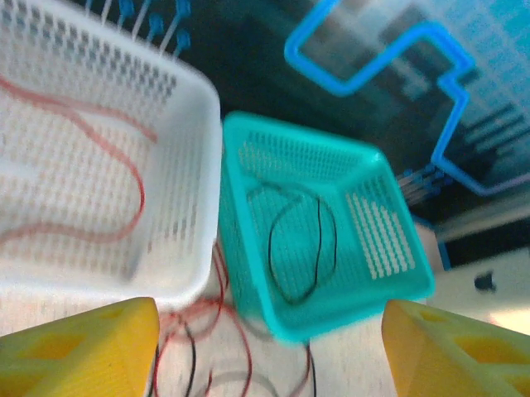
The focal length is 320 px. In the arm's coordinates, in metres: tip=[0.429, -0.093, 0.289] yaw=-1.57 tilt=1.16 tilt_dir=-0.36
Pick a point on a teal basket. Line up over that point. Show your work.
Teal basket: pixel (248, 273)
Spot straight below the gripper: (75, 368)
Error right in the image ≈ 0.110 m
Error up in the image ≈ 0.083 m
Image right, in the arm's axes = (cos(yaw), sin(yaw)) = (cos(-1.57), sin(-1.57)) = (0.001, -1.000)
Image up, in the arm's axes = (-sin(yaw), cos(yaw)) = (1.000, 0.001)
Move = error right × image right + error up × image up = 0.110 × (0.001, -1.000) + 0.083 × (1.000, 0.001) = (0.083, -0.110) m
Target = tip + move = (0.429, -0.093) + (0.083, -0.110) = (0.512, -0.203) m
Distance to move = √(0.083² + (-0.110)²) = 0.138 m
Lined up before the move (within 0.02 m)? 0.138 ≥ 0.02, so no
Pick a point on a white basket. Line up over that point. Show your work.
White basket: pixel (186, 281)
Spot straight below the gripper: (75, 368)
Error right in the image ≈ 0.049 m
Error up in the image ≈ 0.063 m
Image right, in the arm's axes = (cos(yaw), sin(yaw)) = (cos(-1.57), sin(-1.57)) = (0.001, -1.000)
Image up, in the arm's axes = (-sin(yaw), cos(yaw)) = (1.000, 0.001)
Move = error right × image right + error up × image up = 0.049 × (0.001, -1.000) + 0.063 × (1.000, 0.001) = (0.063, -0.049) m
Target = tip + move = (0.429, -0.093) + (0.063, -0.049) = (0.492, -0.142) m
Distance to move = √(0.063² + (-0.049)²) = 0.080 m
Lined up before the move (within 0.02 m)? 0.080 ≥ 0.02, so no
